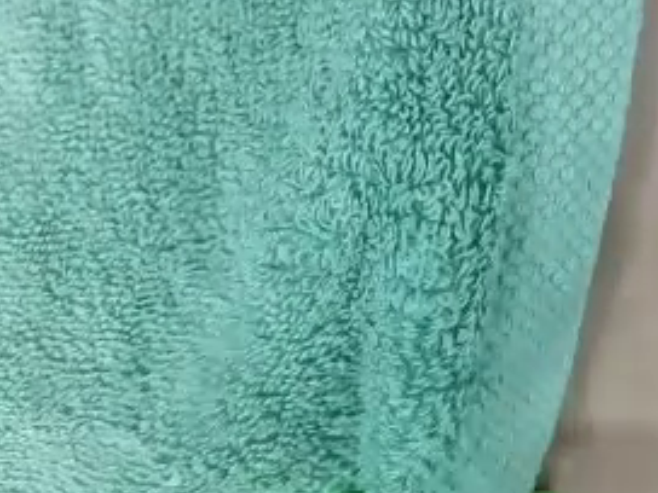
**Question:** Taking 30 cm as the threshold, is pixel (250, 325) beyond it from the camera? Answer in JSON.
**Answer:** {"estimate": false}

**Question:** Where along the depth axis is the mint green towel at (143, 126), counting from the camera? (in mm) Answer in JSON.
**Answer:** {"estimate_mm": 139}

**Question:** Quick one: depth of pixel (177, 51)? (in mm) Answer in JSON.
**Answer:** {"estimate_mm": 133}

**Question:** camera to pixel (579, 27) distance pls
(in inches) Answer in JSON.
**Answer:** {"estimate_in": 4.6}

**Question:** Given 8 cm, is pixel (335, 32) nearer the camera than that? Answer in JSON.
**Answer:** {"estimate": false}

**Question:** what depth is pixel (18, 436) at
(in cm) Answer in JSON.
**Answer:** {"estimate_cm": 16.5}

